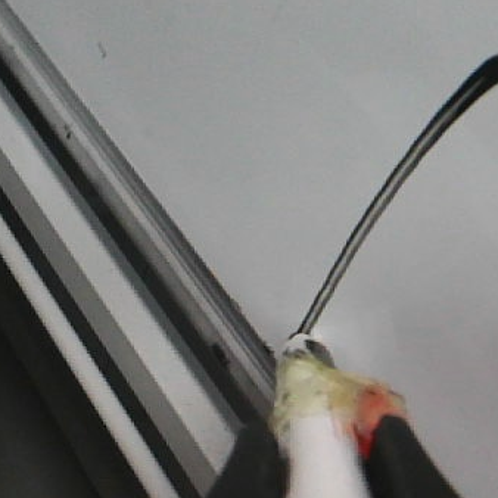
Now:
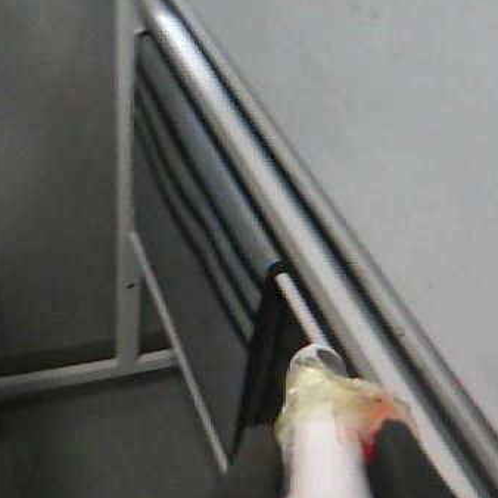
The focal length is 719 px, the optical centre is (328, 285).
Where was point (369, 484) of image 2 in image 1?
on the gripper
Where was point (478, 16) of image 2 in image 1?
out of view
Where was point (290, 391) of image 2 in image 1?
moved
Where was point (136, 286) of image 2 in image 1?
out of view
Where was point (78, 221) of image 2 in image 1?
out of view
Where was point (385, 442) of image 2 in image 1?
on the gripper
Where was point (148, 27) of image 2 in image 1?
out of view
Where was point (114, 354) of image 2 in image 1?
out of view
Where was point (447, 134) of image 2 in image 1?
out of view
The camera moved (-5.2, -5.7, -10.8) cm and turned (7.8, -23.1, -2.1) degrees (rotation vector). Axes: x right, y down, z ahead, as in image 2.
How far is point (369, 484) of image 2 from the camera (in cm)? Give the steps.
Same point in image 1: it moves with the camera, so can't triangulate
Depth ≈ 10.1 cm
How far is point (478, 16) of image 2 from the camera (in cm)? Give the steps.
Same point in image 1: out of view, so can't triangulate
Depth ≈ 30.5 cm
